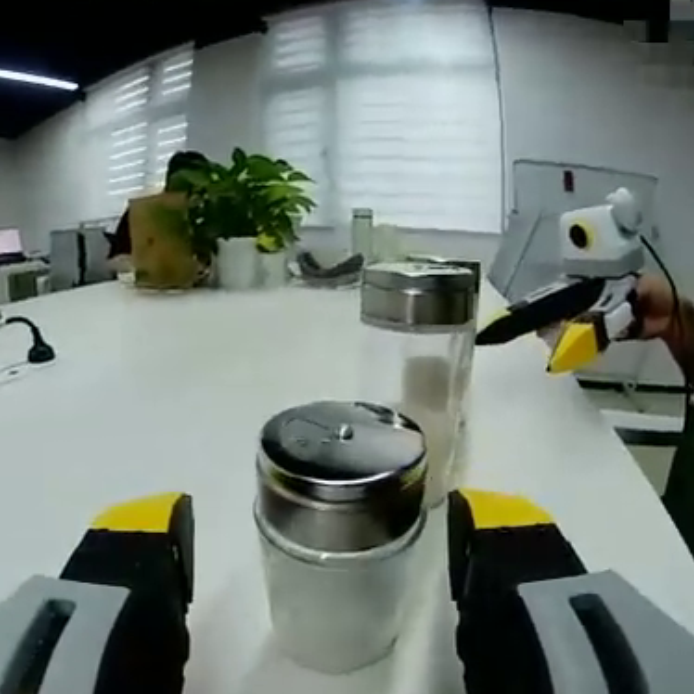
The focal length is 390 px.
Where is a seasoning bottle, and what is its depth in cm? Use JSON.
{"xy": [416, 305], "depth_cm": 16.1}
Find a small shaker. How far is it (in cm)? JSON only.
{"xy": [338, 509], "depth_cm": 7.7}
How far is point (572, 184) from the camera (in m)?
1.768
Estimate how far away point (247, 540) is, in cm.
16.0
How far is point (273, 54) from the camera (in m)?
2.378
